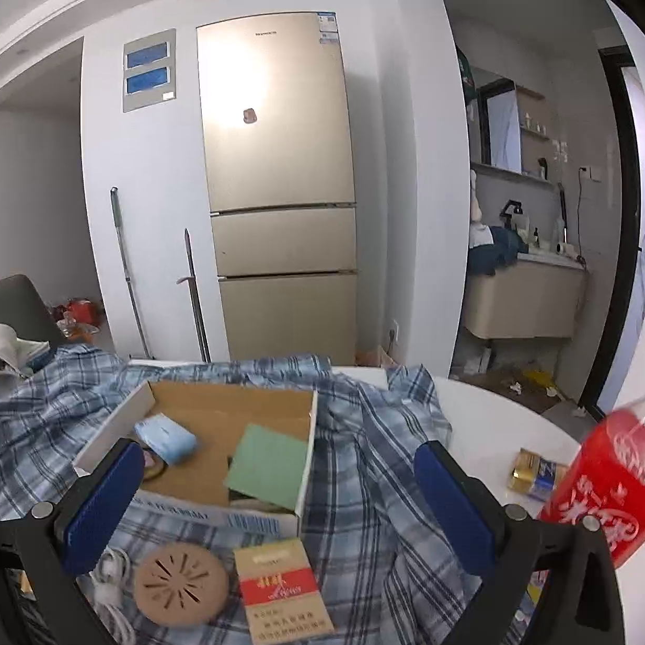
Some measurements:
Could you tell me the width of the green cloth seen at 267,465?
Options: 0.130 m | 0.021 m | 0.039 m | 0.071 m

0.071 m

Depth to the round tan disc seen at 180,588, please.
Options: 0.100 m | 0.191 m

0.191 m

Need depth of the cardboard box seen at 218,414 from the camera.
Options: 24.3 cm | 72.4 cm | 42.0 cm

42.0 cm

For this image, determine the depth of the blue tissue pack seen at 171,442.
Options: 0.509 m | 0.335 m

0.335 m

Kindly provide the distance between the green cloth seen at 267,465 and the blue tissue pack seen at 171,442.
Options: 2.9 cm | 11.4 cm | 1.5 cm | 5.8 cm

11.4 cm

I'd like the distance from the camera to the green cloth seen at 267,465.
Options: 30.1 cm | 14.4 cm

30.1 cm

